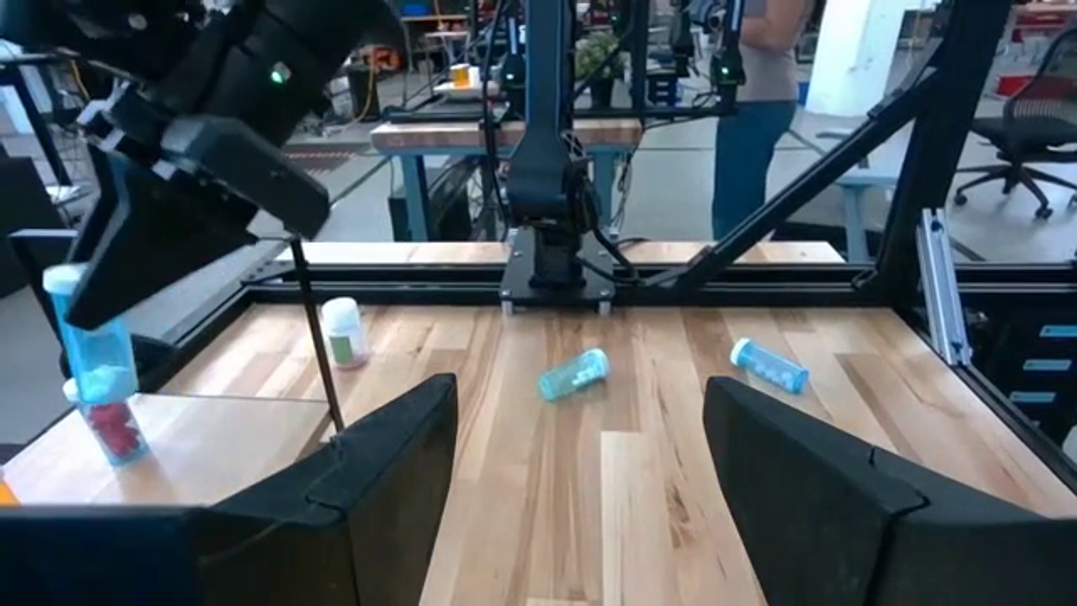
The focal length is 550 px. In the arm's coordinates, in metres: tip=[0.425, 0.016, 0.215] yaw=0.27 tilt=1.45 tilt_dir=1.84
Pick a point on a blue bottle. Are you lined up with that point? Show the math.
Blue bottle: at (749, 356)
Spot straight below the gripper: below the picture
Offset right in the picture ≈ 0.165 m
Offset up in the picture ≈ 0.327 m
Picture right, in the arm's axes = (cos(yaw), sin(yaw)) = (cos(0.27), sin(0.27)) = (0.964, 0.267)
Picture up, in the arm's axes = (-sin(yaw), cos(yaw)) = (-0.267, 0.964)
Move = offset right × picture right + offset up × picture up = 0.165 × (0.964, 0.267) + 0.327 × (-0.267, 0.964) = (0.072, 0.359) m
New position = tip + move = (0.425, 0.016) + (0.072, 0.359) = (0.497, 0.375) m
Distance to move = √(0.072² + 0.359²) = 0.366 m
Lined up (within 0.02 m)? 0.366 ≥ 0.02, so no
